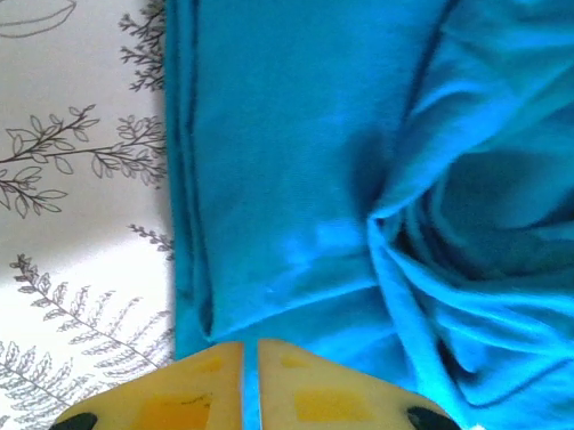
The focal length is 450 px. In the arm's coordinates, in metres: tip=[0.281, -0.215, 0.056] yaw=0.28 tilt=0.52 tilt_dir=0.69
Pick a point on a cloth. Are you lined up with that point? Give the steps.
Cloth: at (385, 113)
Going straight down, the gripper lands at: (196, 301)
Offset right in the picture ≈ 0.064 m
Offset up in the picture ≈ 0.047 m
Picture right, in the arm's axes = (cos(yaw), sin(yaw)) = (cos(0.28), sin(0.28)) = (0.961, 0.276)
Picture up, in the arm's axes = (-sin(yaw), cos(yaw)) = (-0.276, 0.961)
Move = offset right × picture right + offset up × picture up = 0.064 × (0.961, 0.276) + 0.047 × (-0.276, 0.961) = (0.049, 0.063) m
New position = tip + move = (0.281, -0.215) + (0.049, 0.063) = (0.330, -0.152) m
Length of the move = √(0.049² + 0.063²) = 0.080 m
Lined up (within 0.02 m)? 0.080 ≥ 0.02, so no
